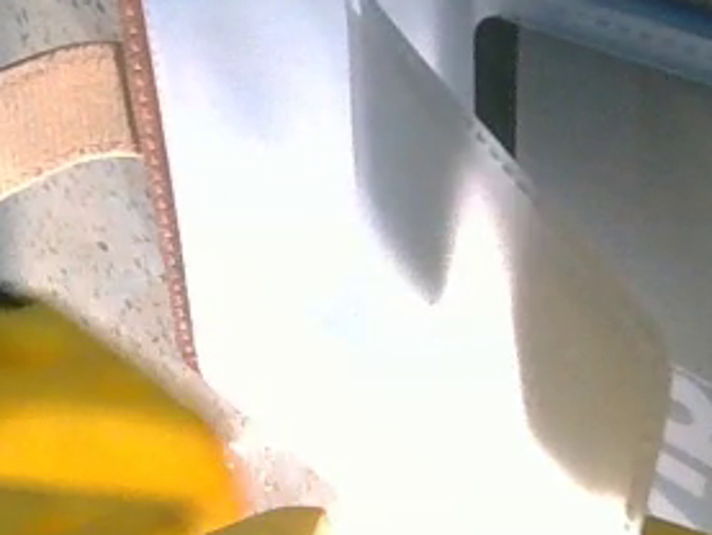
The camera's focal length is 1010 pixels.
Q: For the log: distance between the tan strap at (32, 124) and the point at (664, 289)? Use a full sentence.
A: Taking depth into account, the tan strap at (32, 124) and the point at (664, 289) are 10.9cm apart.
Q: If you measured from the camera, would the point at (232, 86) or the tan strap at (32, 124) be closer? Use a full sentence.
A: Weighing the point at (232, 86) against the tan strap at (32, 124) for camera distance, the nearer is the point at (232, 86).
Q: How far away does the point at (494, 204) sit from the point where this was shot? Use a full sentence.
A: Relative to the camera, the point at (494, 204) sits at a depth of 10.6cm.
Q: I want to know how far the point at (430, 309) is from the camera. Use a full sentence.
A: The point at (430, 309) sits 12.7cm from the camera.
